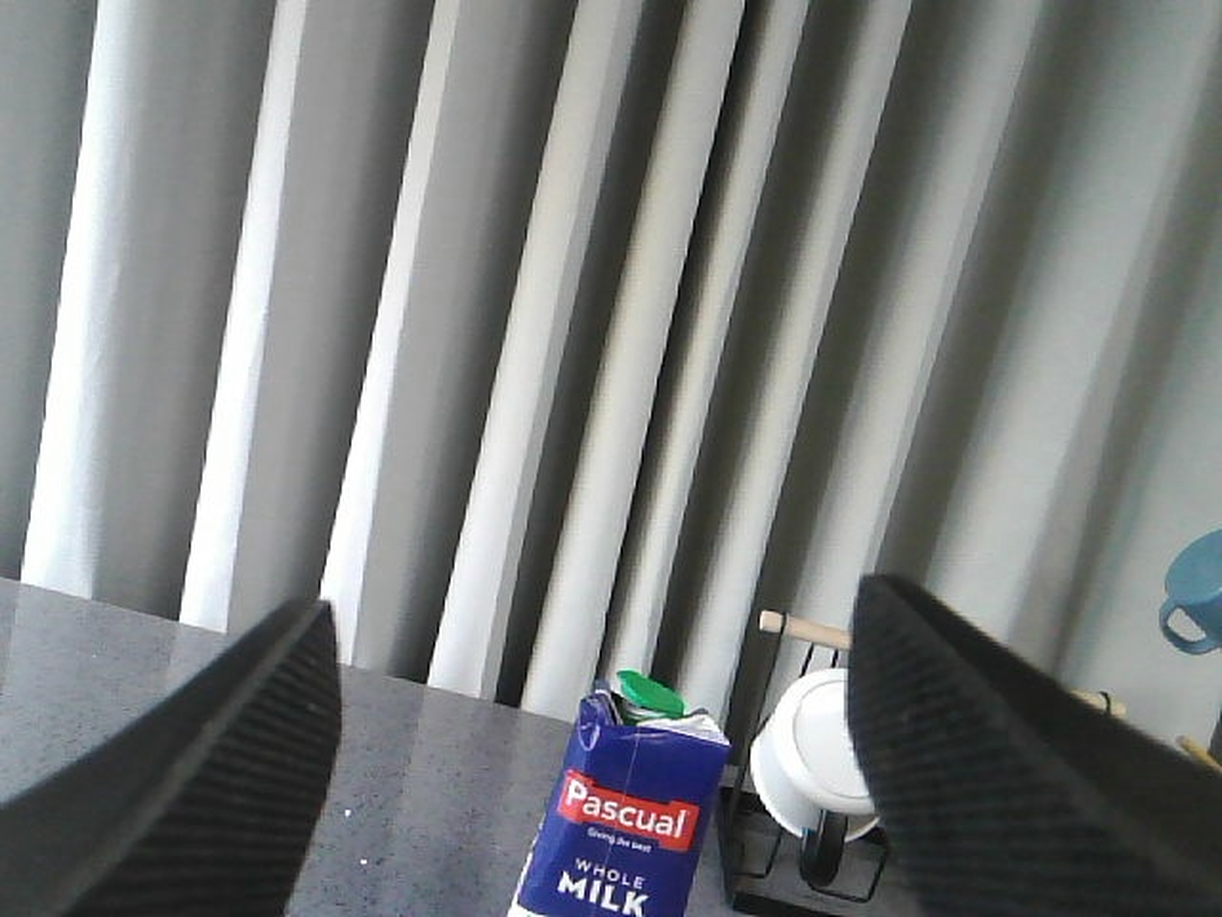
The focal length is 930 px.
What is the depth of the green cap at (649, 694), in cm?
42.6
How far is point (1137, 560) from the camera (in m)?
0.75
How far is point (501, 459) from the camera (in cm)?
77.0
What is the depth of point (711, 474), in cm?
78.2
